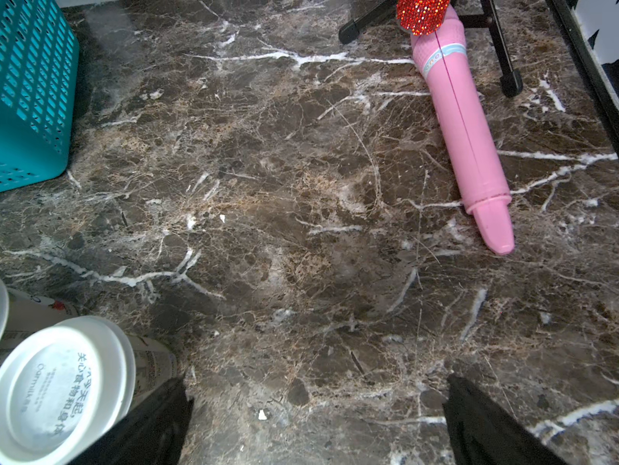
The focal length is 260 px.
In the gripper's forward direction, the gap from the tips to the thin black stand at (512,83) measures 22.5 centimetres.
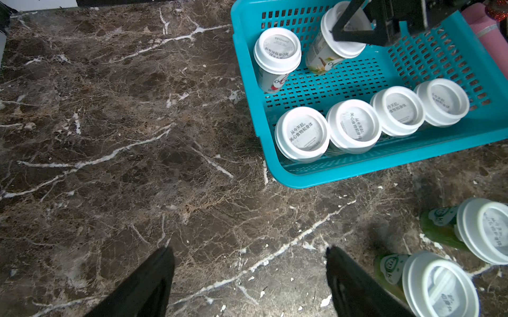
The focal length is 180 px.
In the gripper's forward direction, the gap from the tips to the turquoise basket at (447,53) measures 25.8 centimetres.
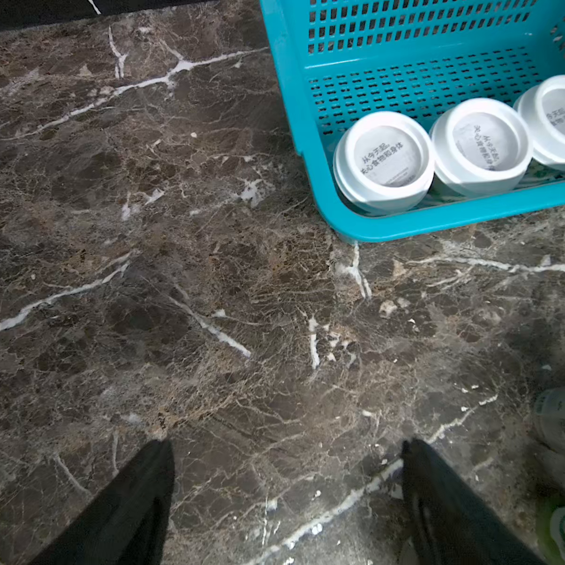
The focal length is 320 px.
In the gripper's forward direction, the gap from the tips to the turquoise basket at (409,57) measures 34.9 centimetres.
